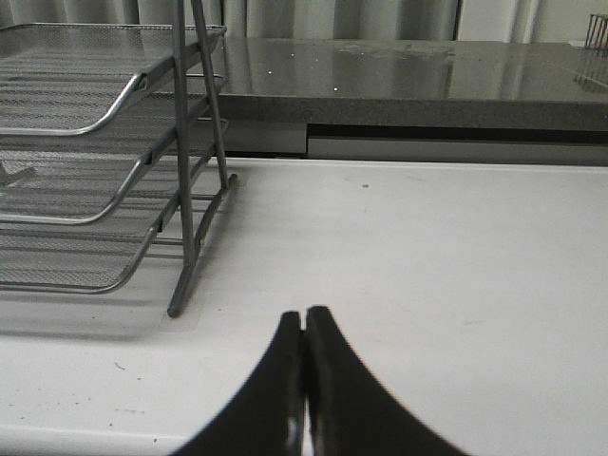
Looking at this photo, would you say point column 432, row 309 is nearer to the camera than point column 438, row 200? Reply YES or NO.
YES
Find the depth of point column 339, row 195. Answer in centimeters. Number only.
59.3
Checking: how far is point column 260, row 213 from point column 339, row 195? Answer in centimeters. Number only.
10.8
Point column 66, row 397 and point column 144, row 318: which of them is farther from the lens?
point column 144, row 318
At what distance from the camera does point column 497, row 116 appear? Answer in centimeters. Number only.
64.1
